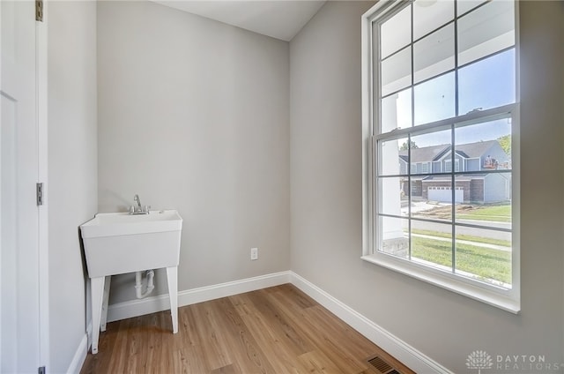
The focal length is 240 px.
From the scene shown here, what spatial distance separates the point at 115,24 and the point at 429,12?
2.39 m

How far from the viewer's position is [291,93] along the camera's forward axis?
2787 millimetres

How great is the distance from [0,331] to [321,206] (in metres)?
2.01

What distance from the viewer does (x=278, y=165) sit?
276cm

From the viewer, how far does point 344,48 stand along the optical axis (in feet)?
6.62

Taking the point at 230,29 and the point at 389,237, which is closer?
the point at 389,237

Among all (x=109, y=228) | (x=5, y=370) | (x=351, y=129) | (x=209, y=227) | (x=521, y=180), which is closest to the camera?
(x=5, y=370)

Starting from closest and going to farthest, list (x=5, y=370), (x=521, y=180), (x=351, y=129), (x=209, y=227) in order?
1. (x=5, y=370)
2. (x=521, y=180)
3. (x=351, y=129)
4. (x=209, y=227)

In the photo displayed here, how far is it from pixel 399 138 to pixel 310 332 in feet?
5.15

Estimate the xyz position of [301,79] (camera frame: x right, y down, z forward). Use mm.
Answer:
(212, -1143, 2594)

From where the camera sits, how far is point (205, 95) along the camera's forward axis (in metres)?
2.38

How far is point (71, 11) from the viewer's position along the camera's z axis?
1.42 meters

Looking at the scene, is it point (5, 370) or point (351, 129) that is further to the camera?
point (351, 129)

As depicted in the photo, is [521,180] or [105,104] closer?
[521,180]

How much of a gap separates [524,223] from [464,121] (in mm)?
567

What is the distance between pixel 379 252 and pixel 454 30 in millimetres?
1453

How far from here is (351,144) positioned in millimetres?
1963

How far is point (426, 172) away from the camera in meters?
1.50

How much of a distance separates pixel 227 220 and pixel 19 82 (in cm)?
178

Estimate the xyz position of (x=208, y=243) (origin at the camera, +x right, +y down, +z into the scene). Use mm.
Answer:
(-726, 552, 2398)

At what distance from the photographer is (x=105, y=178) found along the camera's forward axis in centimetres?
201

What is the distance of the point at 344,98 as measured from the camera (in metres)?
2.02

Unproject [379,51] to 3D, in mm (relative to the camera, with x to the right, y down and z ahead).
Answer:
(727, -1010, 1814)
